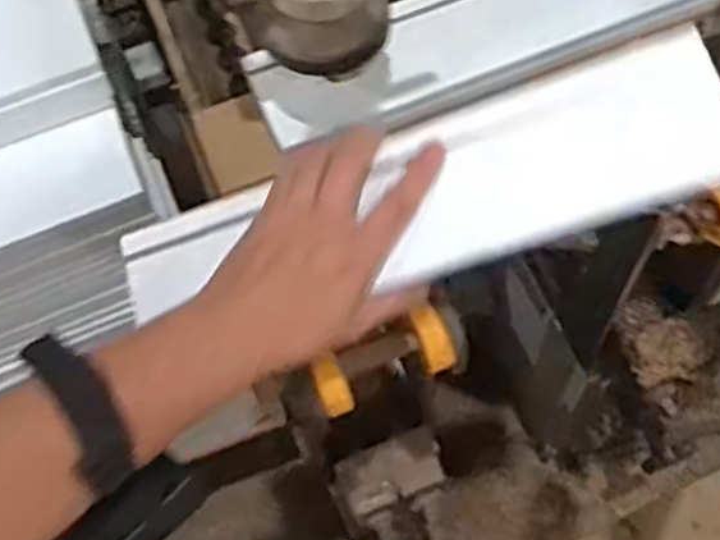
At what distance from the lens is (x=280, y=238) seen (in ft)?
1.585

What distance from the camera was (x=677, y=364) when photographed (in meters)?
0.931

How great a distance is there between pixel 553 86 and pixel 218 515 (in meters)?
1.096

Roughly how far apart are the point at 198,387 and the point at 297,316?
0.059m

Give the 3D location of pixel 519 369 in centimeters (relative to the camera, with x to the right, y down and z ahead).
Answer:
(23.1, 14.2, 134.0)

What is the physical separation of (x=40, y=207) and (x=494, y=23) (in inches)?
13.59

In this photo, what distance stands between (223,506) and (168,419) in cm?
105.1

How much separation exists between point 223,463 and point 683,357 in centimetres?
79.9

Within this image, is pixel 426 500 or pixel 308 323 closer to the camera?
pixel 308 323

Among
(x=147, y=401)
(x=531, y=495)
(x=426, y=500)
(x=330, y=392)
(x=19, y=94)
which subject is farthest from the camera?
(x=531, y=495)

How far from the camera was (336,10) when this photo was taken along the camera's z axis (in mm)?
497

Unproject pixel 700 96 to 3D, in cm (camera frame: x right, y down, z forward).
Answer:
(17.8, -9.0, 47.1)

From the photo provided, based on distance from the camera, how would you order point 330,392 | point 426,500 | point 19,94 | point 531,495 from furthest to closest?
point 531,495
point 426,500
point 19,94
point 330,392

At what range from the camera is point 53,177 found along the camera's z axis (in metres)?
0.660

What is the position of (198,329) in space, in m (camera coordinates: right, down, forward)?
(-0.078, 0.028, 0.453)

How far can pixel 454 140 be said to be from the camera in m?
0.506

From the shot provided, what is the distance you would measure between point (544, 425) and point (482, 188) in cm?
90.6

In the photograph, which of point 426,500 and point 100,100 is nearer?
point 100,100

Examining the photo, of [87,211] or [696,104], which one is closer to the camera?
[696,104]

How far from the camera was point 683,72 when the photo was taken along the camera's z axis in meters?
0.475

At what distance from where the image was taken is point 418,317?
1.868 feet

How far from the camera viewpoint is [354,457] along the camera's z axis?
36.46 inches

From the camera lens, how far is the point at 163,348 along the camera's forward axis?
446mm
